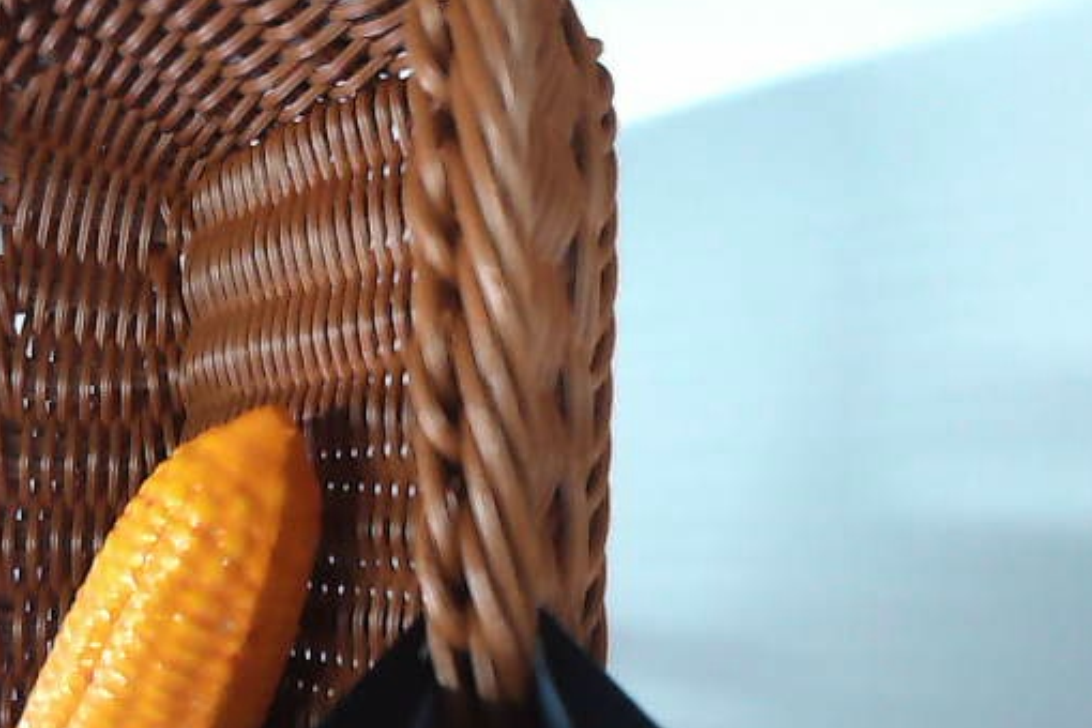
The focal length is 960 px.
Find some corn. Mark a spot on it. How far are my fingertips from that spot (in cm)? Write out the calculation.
Where the fingertips would meet: at (482, 637), depth ≈ 13.4 cm
Corn: at (170, 628), depth ≈ 19.0 cm
Ahead = object depth - fingertip depth = 19.0 - 13.4 = 5.6 cm
Right of the fingertips ≈ -6.1 cm
Down from the fingertips ≈ 0.9 cm
Distance = sqrt(ahead^2 + right^2 + down^2) = sqrt(5.6^2 + (-6.1)^2 + 0.9^2) = 8.3 cm
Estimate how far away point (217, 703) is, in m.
0.192
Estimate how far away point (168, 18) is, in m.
0.215
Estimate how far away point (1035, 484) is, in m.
0.262
